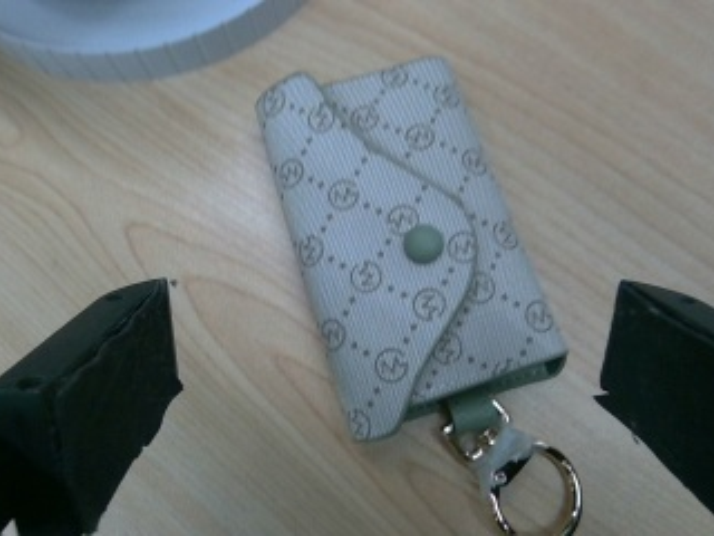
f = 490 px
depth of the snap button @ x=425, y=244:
12.9 cm.
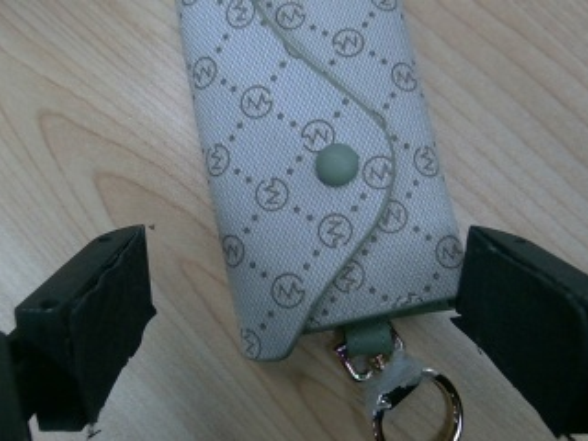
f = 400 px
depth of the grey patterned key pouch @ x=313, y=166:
10.0 cm.
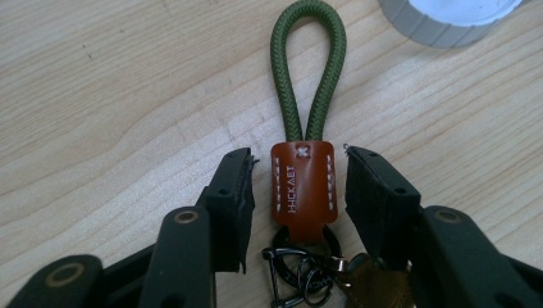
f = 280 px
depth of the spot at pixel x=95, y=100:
12.2 cm.
